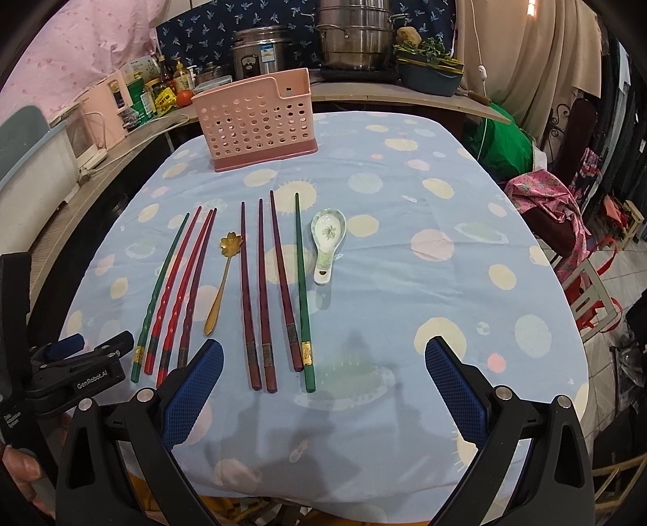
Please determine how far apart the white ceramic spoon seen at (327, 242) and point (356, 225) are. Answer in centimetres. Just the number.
4.0

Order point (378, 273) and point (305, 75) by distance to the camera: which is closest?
point (378, 273)

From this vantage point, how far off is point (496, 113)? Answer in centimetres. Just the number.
56.1

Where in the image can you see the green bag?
(505, 146)

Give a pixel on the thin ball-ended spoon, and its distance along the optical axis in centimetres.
not in view

